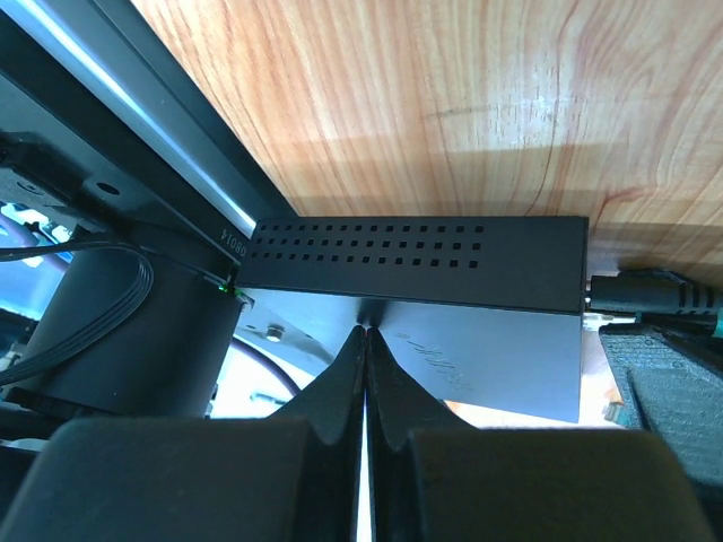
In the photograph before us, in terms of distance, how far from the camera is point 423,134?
0.300ft

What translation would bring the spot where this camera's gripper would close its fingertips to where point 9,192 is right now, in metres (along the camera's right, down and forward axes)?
(-0.129, -0.050, 0.008)

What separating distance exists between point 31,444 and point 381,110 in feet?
0.430

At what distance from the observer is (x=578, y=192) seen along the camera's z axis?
96 mm

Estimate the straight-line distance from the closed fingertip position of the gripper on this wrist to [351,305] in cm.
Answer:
2.1

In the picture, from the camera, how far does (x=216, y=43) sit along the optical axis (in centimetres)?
8.2

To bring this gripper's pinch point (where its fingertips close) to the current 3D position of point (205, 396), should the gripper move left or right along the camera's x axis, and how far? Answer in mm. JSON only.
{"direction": "left", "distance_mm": 58}

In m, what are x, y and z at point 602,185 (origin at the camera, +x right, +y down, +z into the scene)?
(0.049, -0.019, 0.093)

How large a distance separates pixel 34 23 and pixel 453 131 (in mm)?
86

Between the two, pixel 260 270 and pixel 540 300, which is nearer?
pixel 540 300

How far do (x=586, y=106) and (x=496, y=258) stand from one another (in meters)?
0.043

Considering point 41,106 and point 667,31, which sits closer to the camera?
point 667,31

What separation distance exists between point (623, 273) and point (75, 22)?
0.470ft

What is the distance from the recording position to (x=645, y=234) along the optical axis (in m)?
0.104

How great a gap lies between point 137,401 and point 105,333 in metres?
0.023

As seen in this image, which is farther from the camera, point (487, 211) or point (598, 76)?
point (487, 211)

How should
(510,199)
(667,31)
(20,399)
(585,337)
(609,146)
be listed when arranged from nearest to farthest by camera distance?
(667,31) → (609,146) → (510,199) → (20,399) → (585,337)

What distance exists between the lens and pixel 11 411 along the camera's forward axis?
123 millimetres

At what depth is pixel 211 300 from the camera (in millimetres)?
157

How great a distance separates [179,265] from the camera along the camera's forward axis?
0.149 metres

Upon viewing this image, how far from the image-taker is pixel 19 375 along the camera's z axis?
0.135 metres

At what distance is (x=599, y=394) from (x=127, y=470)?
0.920 ft

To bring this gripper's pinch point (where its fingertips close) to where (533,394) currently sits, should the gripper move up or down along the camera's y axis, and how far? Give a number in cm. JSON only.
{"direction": "down", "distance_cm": 2.4}

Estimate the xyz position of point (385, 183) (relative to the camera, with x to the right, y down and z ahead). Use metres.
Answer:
(0.004, -0.023, 0.111)

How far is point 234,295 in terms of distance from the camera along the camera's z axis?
168mm

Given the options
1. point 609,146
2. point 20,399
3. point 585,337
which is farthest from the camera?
point 585,337

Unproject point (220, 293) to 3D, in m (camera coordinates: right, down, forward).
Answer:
(-0.054, 0.007, 0.161)
